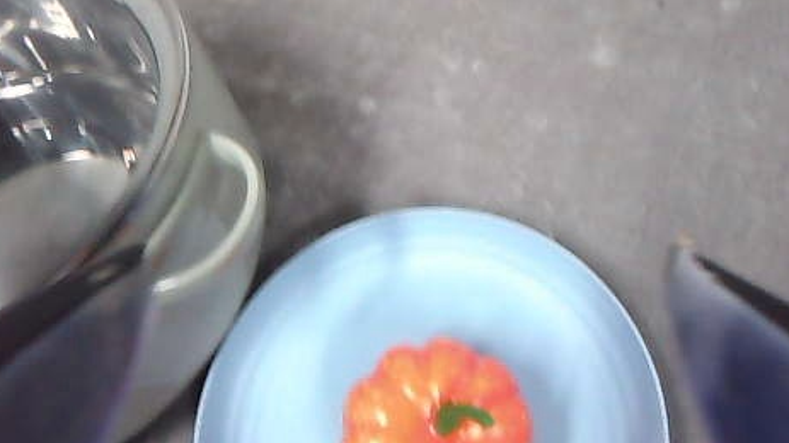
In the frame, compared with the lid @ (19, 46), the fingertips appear lower.
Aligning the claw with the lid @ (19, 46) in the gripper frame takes 200 millimeters to the left and 37 millimeters down.
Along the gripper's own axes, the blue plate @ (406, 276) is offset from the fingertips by 2 millimeters to the left, 144 millimeters down and 218 millimeters forward.
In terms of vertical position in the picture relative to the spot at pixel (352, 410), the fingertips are further up.
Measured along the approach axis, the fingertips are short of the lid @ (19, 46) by 267 millimeters.
